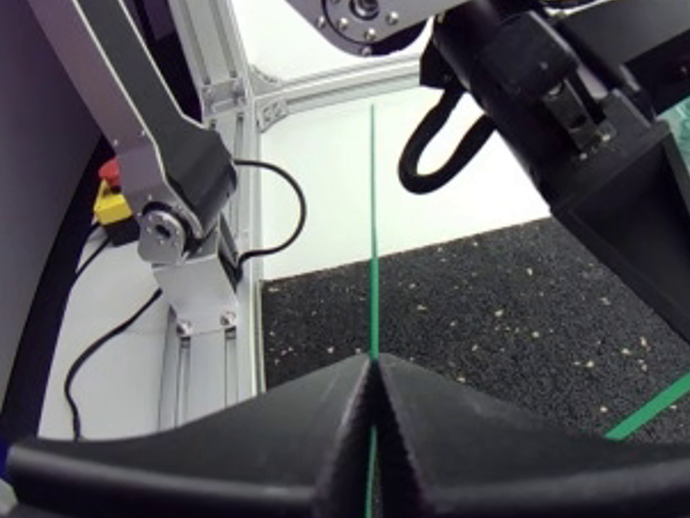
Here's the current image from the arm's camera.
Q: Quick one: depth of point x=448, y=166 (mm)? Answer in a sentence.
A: The distance between the lens and point x=448, y=166 is 247 millimeters.
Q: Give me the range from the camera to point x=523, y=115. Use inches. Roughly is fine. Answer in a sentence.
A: Point x=523, y=115 sits 7 inches from the camera.
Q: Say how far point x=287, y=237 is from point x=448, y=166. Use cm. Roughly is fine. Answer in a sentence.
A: Taking depth into account, point x=287, y=237 and point x=448, y=166 are 31 centimeters apart.
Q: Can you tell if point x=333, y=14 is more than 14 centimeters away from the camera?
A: yes
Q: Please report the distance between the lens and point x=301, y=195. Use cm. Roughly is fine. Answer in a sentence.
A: In camera coordinates, point x=301, y=195 has a depth of 54 centimeters.
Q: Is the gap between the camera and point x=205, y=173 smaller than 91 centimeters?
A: yes
